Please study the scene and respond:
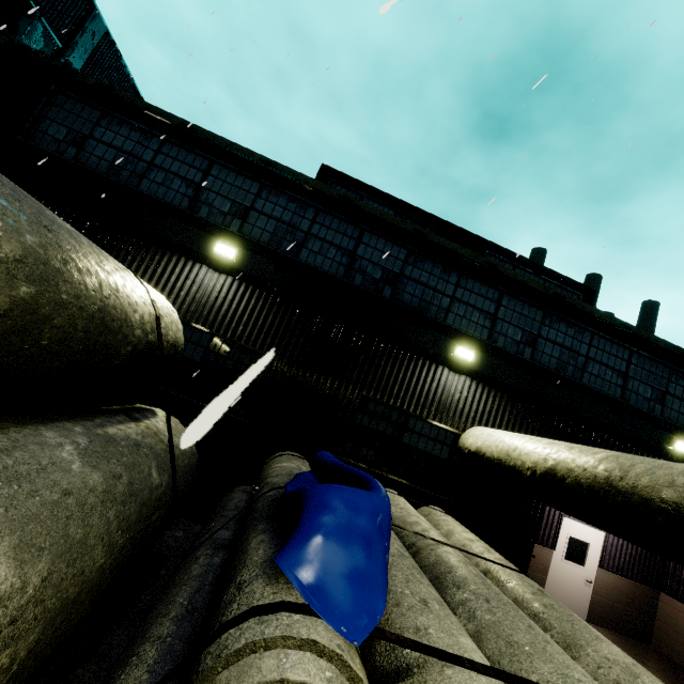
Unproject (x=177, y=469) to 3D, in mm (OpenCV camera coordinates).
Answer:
(-2177, 1695, 4539)

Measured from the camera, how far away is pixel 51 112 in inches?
303

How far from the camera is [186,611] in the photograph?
2955mm

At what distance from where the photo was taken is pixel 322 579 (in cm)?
218

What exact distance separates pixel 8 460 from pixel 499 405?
841 centimetres

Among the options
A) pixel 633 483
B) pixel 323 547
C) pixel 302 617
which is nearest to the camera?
pixel 302 617

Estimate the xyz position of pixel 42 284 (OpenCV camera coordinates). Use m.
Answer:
(-2.15, -0.41, 2.45)

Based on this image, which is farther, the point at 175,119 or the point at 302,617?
the point at 175,119

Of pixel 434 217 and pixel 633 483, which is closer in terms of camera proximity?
pixel 633 483

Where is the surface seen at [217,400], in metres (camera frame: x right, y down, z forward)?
(-0.23, 0.11, 0.63)

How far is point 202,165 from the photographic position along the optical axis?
8.04 meters

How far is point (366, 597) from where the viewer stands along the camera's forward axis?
2.24 meters

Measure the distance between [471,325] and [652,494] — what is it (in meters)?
5.22

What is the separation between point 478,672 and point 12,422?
3.81m

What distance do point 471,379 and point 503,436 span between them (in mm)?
1757

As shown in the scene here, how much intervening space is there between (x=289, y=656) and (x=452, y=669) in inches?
41.1

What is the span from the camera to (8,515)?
6.42ft

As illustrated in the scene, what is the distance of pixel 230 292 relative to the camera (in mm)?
7582

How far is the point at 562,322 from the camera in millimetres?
8891

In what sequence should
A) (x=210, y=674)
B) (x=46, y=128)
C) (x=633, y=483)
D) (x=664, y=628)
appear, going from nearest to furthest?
(x=210, y=674) < (x=633, y=483) < (x=46, y=128) < (x=664, y=628)

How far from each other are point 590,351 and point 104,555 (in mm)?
10485

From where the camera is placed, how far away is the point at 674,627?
9602 millimetres

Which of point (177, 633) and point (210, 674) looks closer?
point (210, 674)
